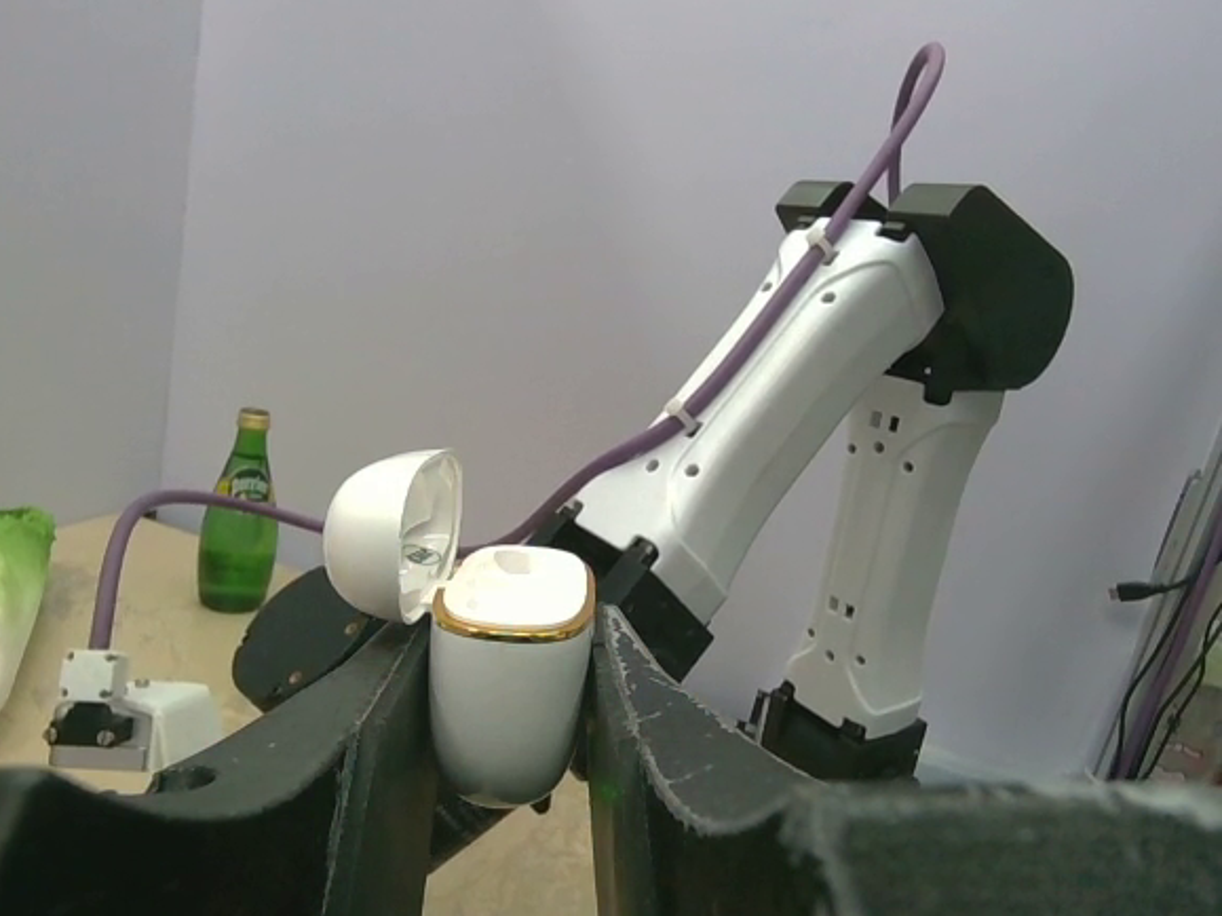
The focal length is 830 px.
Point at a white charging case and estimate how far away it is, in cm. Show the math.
Location: (511, 613)
Endpoints: (391, 459), (569, 761)
Apparent size = sqrt((569 - 391)**2 + (761 - 459)**2) = 351 px
Real size ~ 5.2 cm
Depth = focal length * real size / apparent size = 830 * 5.2 / 351 = 12.3 cm
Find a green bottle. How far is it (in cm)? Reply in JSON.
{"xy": [239, 543], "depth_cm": 73.6}
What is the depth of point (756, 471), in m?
0.328
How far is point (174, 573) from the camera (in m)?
0.812
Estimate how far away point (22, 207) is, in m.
0.723
